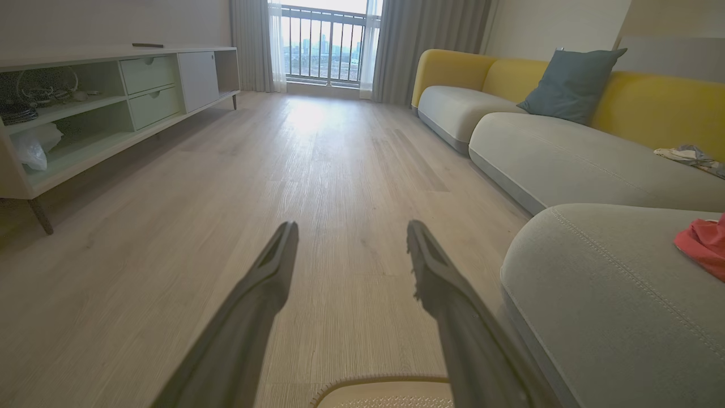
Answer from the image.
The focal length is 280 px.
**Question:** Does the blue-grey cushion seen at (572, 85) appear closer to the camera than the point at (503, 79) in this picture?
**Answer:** Yes.

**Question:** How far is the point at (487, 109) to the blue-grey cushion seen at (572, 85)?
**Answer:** Roughly 1.5 feet.

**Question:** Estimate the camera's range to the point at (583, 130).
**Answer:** Roughly 4.2 feet.

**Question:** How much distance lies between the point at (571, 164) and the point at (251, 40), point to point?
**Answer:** Roughly 10.7 feet.

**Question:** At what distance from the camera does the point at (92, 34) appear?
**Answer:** Roughly 4.1 feet.

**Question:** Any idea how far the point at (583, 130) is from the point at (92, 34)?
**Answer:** Roughly 7.7 feet.

